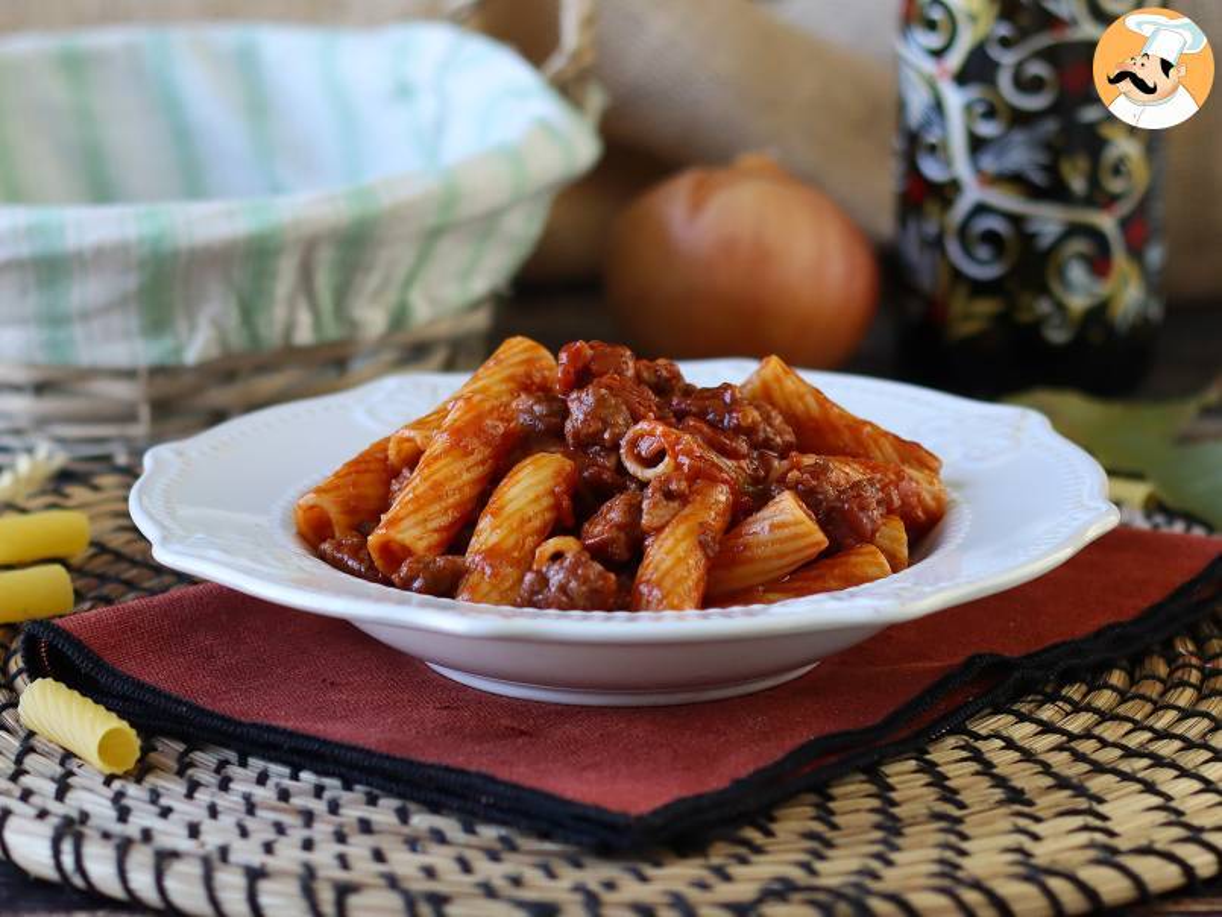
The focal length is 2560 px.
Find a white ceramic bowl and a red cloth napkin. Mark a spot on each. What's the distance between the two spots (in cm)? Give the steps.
White ceramic bowl: at (617, 656), depth ≈ 53.9 cm
Red cloth napkin: at (609, 749), depth ≈ 54.4 cm
Gap across the image ≈ 2.0 cm
Depth gap = 54.4 - 53.9 = 0.5 cm
Total distance = √(gap across the image² + depth gap²) = √(2.0² + 0.5²) = 2.1 cm
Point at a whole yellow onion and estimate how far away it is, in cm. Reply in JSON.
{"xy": [741, 267], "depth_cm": 92.2}
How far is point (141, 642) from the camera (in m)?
0.597
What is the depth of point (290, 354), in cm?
80.2
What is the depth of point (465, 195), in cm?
78.9
